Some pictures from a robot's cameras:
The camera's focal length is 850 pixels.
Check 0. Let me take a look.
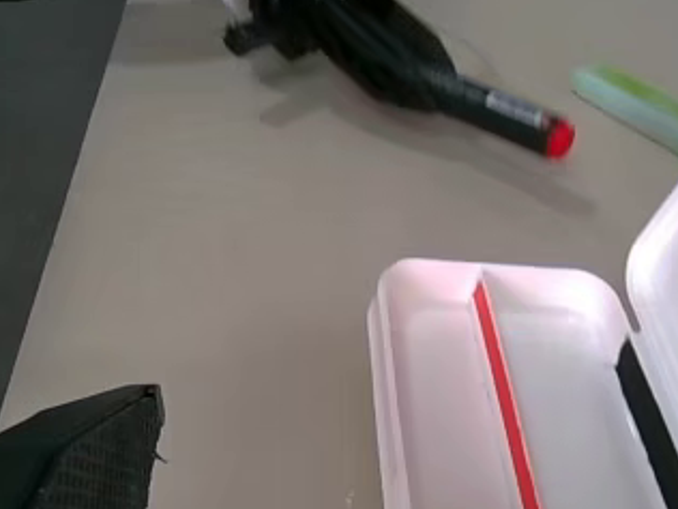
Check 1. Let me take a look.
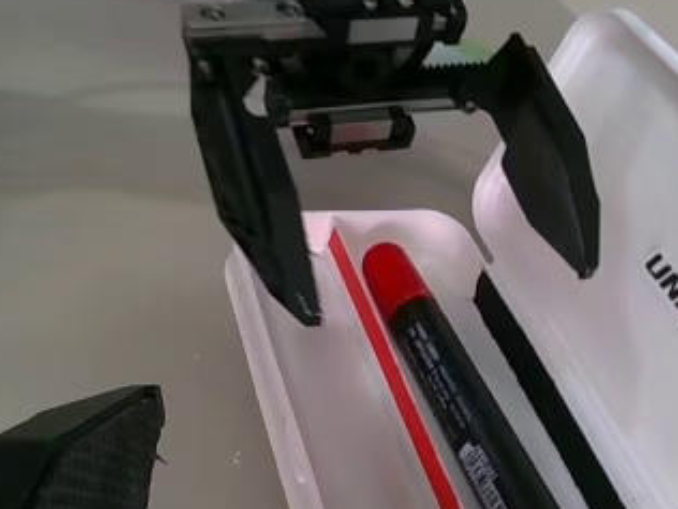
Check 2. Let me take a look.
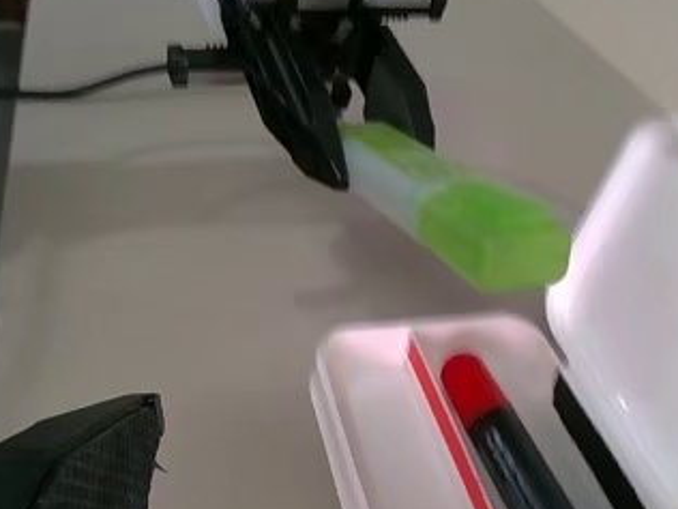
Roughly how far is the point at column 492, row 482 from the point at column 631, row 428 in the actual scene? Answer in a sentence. The actual distance between the point at column 492, row 482 and the point at column 631, row 428 is close to 51 millimeters.
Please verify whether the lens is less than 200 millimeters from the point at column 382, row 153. no
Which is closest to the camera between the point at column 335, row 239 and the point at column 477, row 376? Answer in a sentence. The point at column 335, row 239 and the point at column 477, row 376 differ in depth, and the closer of them is the point at column 477, row 376.
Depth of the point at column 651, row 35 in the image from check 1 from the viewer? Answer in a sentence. The point at column 651, row 35 in the image from check 1 is at a depth of 256 millimeters.
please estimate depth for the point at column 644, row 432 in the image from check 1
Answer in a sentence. In camera coordinates, the point at column 644, row 432 in the image from check 1 has a depth of 236 millimeters.
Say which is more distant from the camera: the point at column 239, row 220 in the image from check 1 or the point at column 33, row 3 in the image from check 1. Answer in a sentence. Ranking the point at column 239, row 220 in the image from check 1 and the point at column 33, row 3 in the image from check 1 by depth, the farther comes out as the point at column 33, row 3 in the image from check 1.
